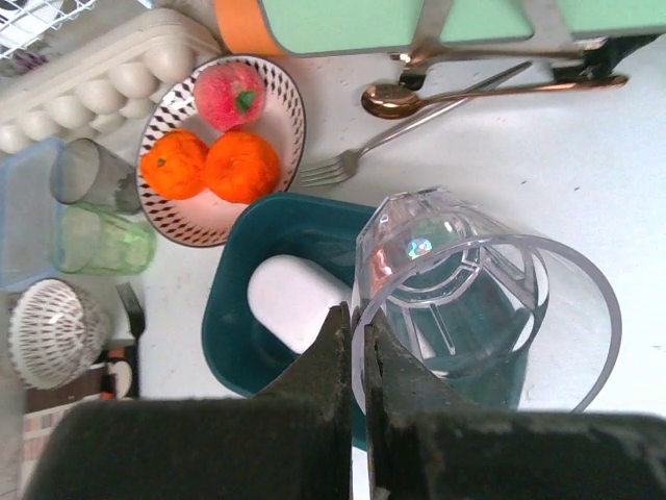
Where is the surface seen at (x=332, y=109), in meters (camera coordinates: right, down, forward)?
(-0.001, -0.142, 0.408)

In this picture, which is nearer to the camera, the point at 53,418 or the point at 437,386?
the point at 437,386

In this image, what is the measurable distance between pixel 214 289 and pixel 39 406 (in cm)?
30.6

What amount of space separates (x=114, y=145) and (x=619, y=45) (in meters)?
0.537

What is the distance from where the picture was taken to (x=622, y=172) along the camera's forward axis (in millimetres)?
302

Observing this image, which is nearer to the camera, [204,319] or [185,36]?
[204,319]

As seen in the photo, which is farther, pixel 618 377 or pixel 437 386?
pixel 618 377

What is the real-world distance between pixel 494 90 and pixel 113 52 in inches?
14.40

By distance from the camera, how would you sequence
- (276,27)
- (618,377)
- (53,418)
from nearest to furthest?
(618,377) < (276,27) < (53,418)

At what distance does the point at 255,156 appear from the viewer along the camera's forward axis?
0.367 metres

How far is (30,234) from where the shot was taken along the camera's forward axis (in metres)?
0.439

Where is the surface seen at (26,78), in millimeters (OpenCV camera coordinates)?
(-330, -186, 433)

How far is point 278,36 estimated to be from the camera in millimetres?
364

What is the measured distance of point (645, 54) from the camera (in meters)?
0.311

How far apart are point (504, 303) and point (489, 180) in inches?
6.84

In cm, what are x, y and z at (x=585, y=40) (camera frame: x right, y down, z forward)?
(18.2, -15.3, 29.1)

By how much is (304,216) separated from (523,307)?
0.204m

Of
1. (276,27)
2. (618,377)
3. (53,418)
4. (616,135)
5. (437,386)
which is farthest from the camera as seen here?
(53,418)

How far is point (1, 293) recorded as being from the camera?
0.502 metres

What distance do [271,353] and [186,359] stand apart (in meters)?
0.106

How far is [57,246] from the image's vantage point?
40.9 cm

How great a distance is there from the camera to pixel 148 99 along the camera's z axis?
46.6cm

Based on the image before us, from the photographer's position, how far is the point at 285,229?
371 millimetres
